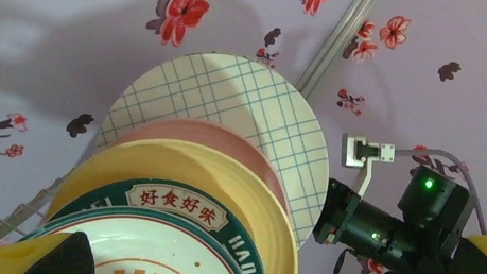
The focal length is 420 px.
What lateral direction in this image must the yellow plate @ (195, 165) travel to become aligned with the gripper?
right
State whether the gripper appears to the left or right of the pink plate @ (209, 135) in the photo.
right
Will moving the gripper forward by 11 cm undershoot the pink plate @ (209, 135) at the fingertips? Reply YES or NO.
YES
